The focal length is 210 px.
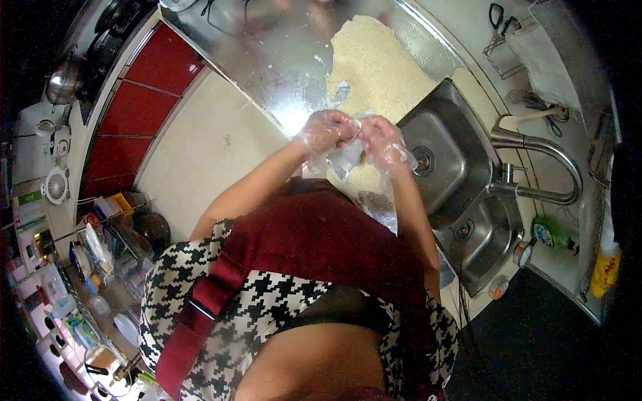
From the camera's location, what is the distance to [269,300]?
0.168 metres

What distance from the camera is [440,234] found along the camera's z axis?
560 mm

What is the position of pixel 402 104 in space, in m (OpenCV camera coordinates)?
(0.233, -0.240, 0.466)

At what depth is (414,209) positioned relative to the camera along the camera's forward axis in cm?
32.3

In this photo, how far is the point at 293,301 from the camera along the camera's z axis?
6.80 inches

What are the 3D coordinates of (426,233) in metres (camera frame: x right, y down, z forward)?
(0.201, 0.068, 0.326)

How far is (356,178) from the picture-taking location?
1.670ft

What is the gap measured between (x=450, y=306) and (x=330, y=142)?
73.1cm

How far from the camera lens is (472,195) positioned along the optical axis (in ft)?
2.190

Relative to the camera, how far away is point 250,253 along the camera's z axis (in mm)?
193

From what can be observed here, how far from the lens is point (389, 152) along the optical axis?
0.311m

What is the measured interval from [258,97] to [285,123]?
109 millimetres

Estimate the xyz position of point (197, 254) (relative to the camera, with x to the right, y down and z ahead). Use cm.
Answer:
(-12.9, 6.4, 19.6)

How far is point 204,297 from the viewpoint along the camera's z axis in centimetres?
14.7
